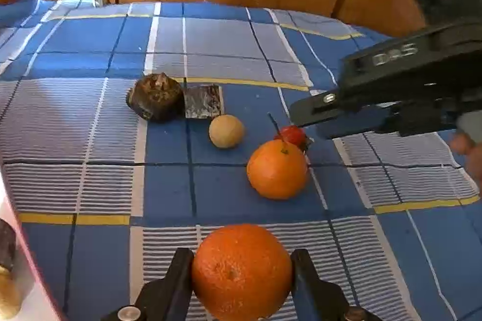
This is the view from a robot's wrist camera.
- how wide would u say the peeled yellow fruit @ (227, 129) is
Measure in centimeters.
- around 2.7 centimeters
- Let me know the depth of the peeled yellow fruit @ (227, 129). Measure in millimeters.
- around 225 millimeters
